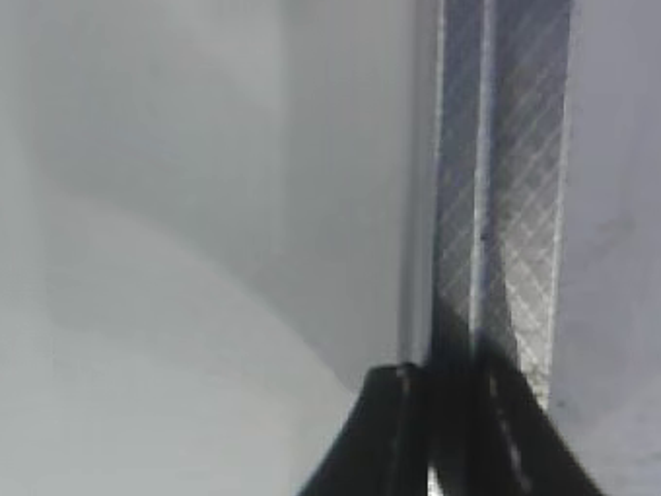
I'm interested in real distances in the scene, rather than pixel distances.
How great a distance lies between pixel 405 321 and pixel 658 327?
32mm

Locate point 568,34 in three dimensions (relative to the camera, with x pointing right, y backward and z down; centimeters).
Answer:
(2.6, -10.3, -2.4)

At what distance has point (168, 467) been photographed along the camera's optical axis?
0.421 feet

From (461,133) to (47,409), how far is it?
0.202 ft

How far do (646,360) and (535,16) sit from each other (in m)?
0.047

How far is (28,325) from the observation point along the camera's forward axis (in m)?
0.120

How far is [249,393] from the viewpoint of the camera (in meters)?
0.125

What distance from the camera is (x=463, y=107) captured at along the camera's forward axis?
10.6cm

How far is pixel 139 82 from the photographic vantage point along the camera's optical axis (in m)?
0.110

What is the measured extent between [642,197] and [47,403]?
7.7cm

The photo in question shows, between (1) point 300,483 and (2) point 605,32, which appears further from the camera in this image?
(1) point 300,483

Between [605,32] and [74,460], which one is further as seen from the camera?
[74,460]

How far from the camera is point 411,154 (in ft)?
0.361

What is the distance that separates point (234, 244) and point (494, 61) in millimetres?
38

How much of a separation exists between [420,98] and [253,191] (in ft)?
0.076

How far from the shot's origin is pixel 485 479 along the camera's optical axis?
9.3 centimetres

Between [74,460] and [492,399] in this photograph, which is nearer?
[492,399]

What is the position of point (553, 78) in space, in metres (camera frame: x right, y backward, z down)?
(0.025, -0.105, -0.019)

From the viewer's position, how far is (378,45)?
0.106m

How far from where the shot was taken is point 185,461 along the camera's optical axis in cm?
12.8

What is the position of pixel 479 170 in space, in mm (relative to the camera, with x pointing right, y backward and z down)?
(17, -109, -9)
